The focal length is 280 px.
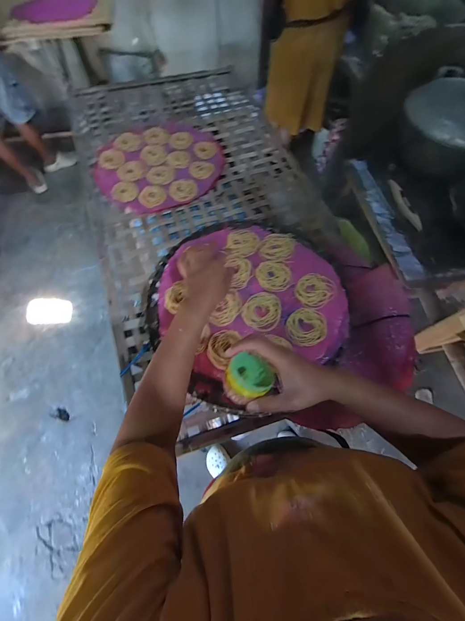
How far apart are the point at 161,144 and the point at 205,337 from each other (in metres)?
0.64

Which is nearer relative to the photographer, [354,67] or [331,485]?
[331,485]

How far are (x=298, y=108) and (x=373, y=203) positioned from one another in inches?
30.31

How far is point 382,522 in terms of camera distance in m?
0.23

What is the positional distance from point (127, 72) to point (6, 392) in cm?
237.4

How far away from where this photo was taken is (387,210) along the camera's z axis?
131.7 cm

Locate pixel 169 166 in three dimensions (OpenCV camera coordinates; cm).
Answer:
(-18.3, -41.8, 81.1)

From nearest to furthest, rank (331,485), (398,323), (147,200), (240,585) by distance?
(240,585), (331,485), (398,323), (147,200)

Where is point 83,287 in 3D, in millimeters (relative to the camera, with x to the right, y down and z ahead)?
(-884, -137, 1653)

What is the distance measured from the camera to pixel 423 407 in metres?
0.39

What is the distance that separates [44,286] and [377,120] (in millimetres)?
2175

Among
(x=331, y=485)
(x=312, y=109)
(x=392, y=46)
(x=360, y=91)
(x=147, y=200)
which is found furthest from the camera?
(x=312, y=109)

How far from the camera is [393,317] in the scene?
0.59m

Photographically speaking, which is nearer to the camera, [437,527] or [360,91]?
[437,527]

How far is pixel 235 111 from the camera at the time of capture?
0.92 metres

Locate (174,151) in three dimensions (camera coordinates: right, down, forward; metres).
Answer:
(-0.173, -0.476, 0.835)

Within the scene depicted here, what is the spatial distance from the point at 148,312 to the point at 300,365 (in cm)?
33.0

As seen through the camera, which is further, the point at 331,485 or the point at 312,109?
the point at 312,109

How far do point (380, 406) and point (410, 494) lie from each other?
0.422 ft

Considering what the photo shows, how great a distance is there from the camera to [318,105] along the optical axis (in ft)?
5.30

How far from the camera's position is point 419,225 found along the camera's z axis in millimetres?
1214

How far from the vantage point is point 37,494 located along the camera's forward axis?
1316mm

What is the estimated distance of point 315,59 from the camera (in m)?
1.46
